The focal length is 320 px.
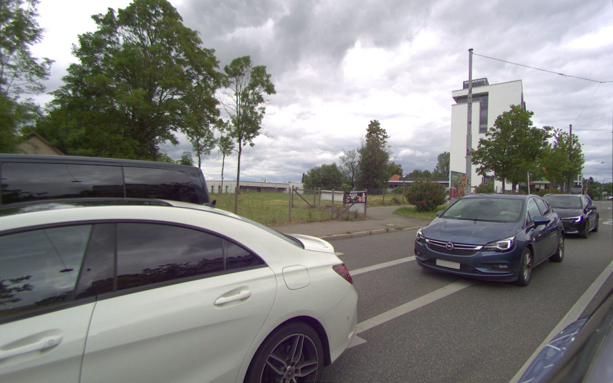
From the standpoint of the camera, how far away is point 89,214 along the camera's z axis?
5.14ft

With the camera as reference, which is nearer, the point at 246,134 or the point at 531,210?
the point at 531,210

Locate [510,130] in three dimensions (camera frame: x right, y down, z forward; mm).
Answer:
(17100, -4521, 26106)

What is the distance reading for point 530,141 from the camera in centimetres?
2467

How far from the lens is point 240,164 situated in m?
33.2

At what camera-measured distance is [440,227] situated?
5689mm

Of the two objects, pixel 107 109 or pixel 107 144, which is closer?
pixel 107 144

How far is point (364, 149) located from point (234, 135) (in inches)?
1293

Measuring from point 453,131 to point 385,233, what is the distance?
72.8 m

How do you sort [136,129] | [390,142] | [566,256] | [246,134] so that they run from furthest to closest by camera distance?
[390,142]
[246,134]
[136,129]
[566,256]

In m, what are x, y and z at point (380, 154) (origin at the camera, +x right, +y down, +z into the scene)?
(14.63, -6.05, 59.60)

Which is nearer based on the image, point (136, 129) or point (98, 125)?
point (98, 125)

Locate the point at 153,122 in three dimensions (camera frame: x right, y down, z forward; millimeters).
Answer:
(-11733, -4984, 25028)

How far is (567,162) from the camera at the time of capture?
4235 centimetres

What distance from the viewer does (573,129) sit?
4663 cm

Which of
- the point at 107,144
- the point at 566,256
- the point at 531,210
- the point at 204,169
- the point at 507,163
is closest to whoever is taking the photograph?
the point at 204,169

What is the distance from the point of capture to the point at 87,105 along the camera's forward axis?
21.5 m

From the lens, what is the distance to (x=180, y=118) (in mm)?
28505

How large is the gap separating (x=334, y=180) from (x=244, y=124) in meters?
26.4

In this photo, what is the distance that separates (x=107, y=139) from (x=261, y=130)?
16.1 meters

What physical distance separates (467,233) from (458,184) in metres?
30.6

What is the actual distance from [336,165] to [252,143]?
26.9 meters

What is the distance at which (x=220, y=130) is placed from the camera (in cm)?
4084
